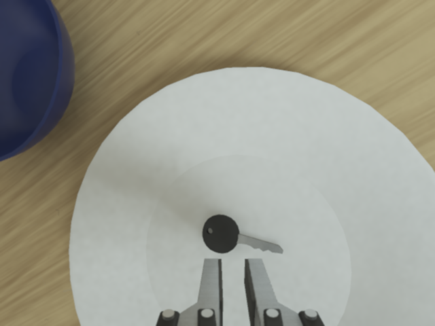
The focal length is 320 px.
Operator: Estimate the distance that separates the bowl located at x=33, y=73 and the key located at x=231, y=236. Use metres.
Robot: 0.215m
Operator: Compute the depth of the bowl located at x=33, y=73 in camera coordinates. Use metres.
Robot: 0.265m
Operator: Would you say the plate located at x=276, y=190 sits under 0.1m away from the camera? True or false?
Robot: False
